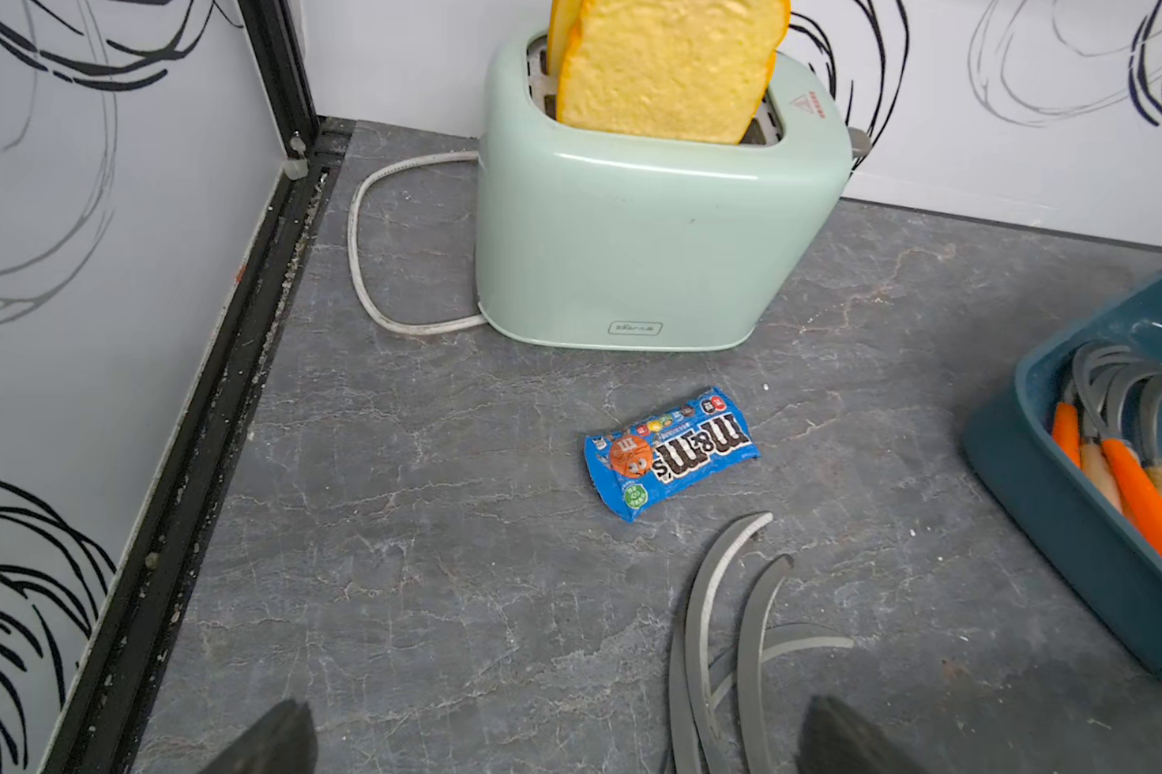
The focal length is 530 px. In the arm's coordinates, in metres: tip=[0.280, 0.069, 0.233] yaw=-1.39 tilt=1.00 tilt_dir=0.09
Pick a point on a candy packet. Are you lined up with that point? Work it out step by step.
Candy packet: pixel (670, 452)
Spot straight below the gripper: (497, 738)
Offset right in the image ≈ 0.111 m
Offset up in the image ≈ 0.164 m
Image right, in the arm's axes = (cos(yaw), sin(yaw)) = (cos(-1.39), sin(-1.39)) = (0.180, -0.984)
Image up, in the arm's axes = (-sin(yaw), cos(yaw)) = (0.984, 0.180)
Move = offset right × image right + offset up × image up = 0.111 × (0.180, -0.984) + 0.164 × (0.984, 0.180) = (0.181, -0.080) m
Goal = tip + move = (0.280, 0.069) + (0.181, -0.080) = (0.461, -0.011) m
Distance to move = √(0.181² + (-0.080)²) = 0.198 m
Lined up (within 0.02 m)? 0.198 ≥ 0.02, so no
